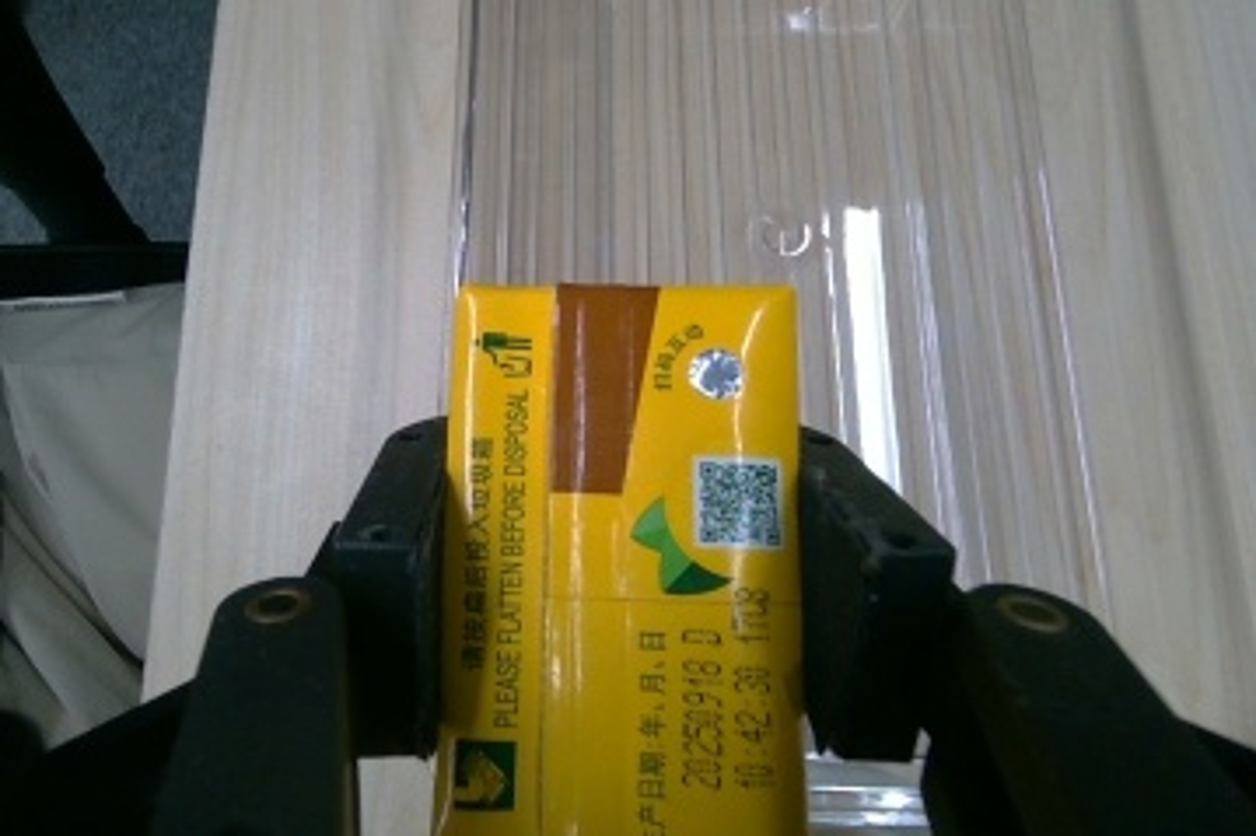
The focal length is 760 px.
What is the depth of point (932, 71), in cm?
22.0
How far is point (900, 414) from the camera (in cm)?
19.7
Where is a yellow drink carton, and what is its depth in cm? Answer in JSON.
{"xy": [621, 564], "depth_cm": 7.0}
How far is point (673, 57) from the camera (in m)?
0.22
